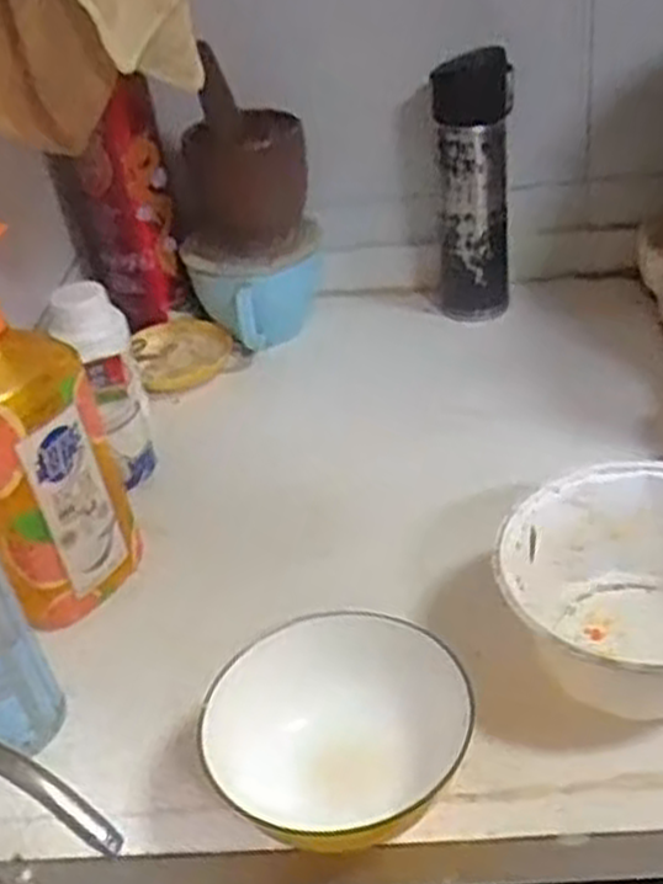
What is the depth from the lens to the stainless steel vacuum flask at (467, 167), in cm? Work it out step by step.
Edges: (471, 50), (471, 321)
Physical size parallel to the image plane ≈ 23.8 cm
Size in the image = 321 - 50 = 271 px
Focal length ≈ 980 px
Distance from the camera = focal length * physical size / size in the image = 980 * 23.8 / 271 = 86.1 cm
